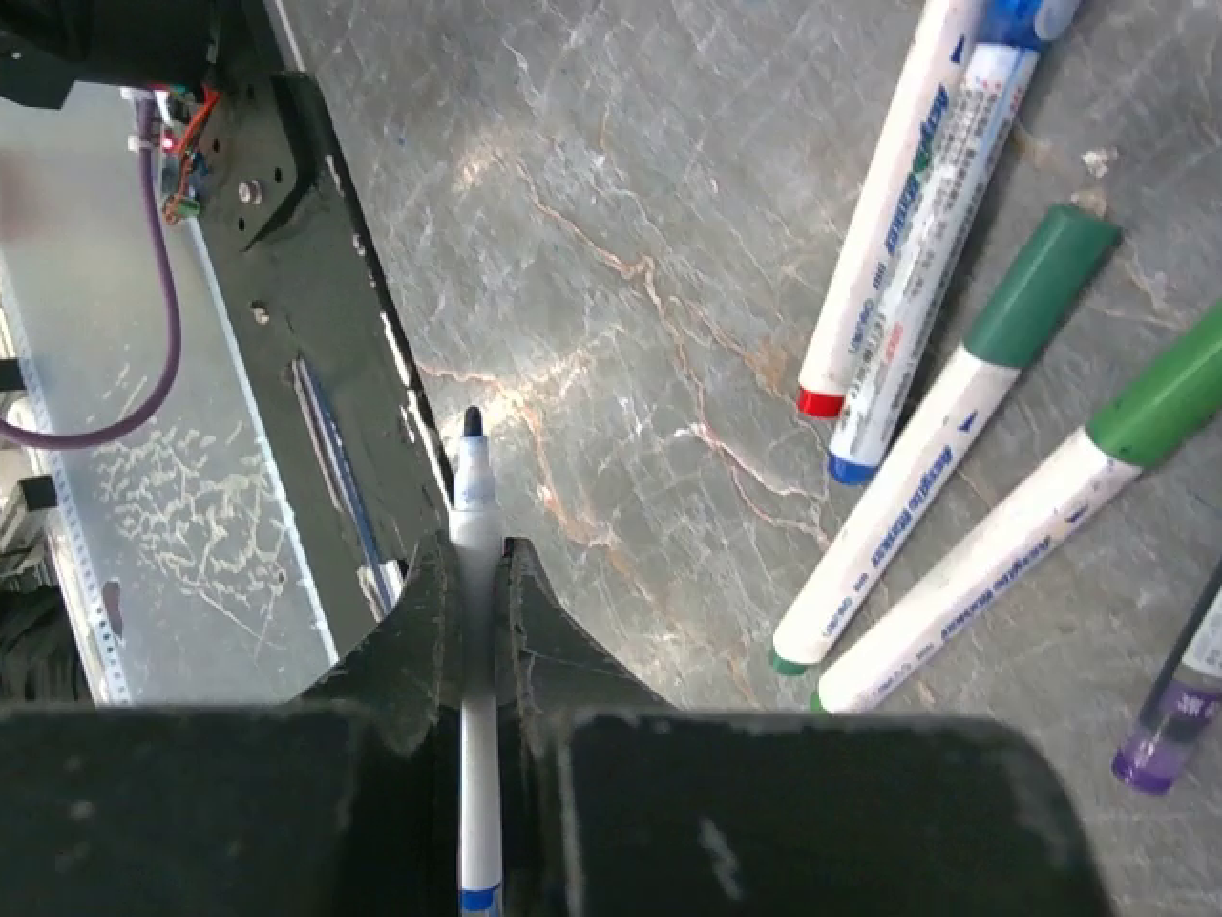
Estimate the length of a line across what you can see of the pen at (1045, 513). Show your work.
Real size ≈ 1.3 cm
Endpoints: (1020, 485), (1066, 536)
Size in the image = √((1066 - 1020)² + (536 - 485)²) = 69 px
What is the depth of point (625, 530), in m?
0.254
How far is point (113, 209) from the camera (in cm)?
49.5
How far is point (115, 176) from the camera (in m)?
0.486
